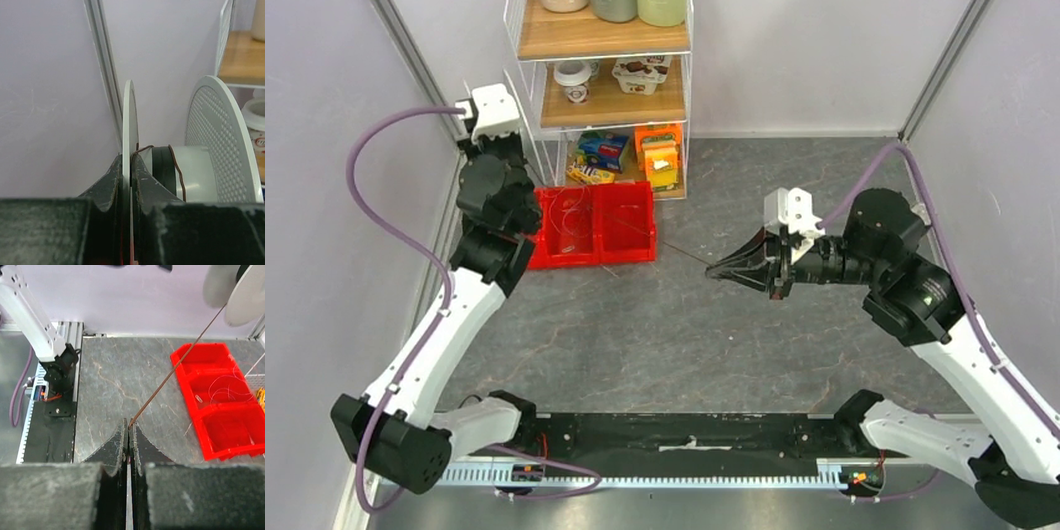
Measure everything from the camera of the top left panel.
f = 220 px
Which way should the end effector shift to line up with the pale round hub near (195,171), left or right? right
